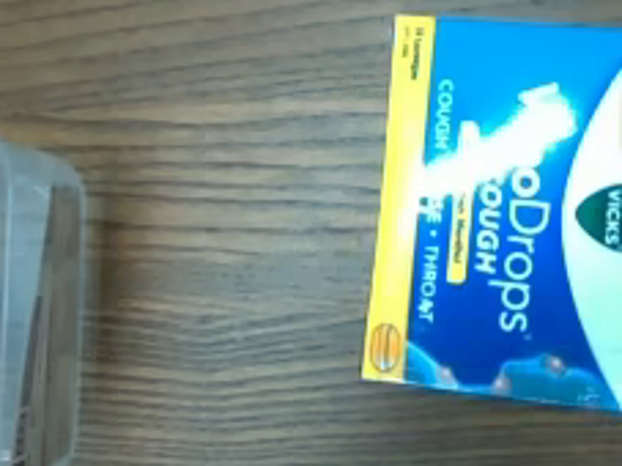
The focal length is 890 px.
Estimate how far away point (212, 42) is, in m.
0.317
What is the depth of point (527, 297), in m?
0.260
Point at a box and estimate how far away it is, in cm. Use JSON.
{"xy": [521, 132], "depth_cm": 26.5}
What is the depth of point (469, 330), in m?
0.263
